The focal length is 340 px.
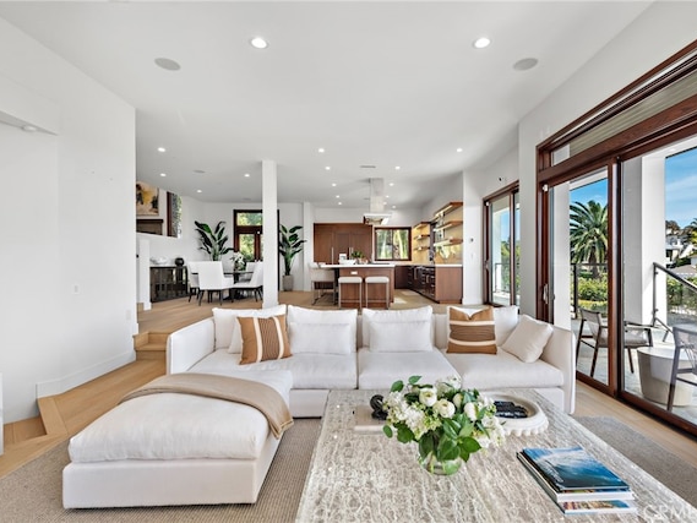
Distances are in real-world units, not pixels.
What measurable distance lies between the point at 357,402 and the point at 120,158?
403cm

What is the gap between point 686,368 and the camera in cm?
253

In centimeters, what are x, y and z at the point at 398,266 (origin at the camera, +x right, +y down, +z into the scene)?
(185, 18, 1224)

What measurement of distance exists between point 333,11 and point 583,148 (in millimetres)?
2895

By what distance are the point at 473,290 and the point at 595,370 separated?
14.3 feet

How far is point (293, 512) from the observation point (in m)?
1.77

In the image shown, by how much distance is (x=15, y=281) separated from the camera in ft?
10.1

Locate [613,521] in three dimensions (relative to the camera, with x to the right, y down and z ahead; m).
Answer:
(0.89, 0.88, 1.11)

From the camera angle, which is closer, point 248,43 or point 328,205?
point 248,43

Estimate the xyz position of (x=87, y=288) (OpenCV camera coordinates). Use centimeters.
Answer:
(-275, 28, 365)

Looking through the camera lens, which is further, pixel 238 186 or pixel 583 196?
pixel 238 186

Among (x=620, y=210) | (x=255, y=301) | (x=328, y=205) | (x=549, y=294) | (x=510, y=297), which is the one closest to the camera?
(x=620, y=210)

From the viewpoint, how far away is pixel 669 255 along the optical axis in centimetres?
266

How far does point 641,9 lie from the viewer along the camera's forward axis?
253 cm

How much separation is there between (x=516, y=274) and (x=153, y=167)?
7595 millimetres

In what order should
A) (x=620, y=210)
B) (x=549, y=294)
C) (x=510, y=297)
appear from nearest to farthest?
(x=620, y=210)
(x=549, y=294)
(x=510, y=297)

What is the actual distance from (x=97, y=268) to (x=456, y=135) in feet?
16.7

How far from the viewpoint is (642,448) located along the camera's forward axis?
88.9 inches

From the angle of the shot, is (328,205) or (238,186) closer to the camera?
(238,186)

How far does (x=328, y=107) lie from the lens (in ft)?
14.0

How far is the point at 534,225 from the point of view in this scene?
433cm

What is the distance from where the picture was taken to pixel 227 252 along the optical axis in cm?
1115

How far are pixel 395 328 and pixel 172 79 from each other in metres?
3.48
